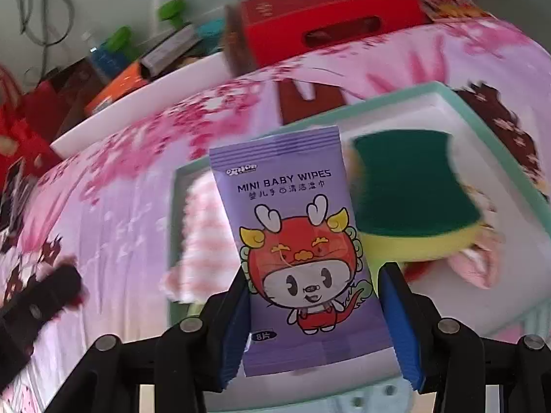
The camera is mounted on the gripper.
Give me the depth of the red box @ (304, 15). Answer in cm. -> About 45.2 cm
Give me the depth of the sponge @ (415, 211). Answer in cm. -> About 16.1 cm
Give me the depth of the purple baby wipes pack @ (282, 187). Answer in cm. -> About 12.1 cm
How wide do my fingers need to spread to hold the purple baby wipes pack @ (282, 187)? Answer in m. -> About 0.045 m
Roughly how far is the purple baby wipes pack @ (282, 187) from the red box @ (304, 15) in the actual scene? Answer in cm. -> About 44.5 cm
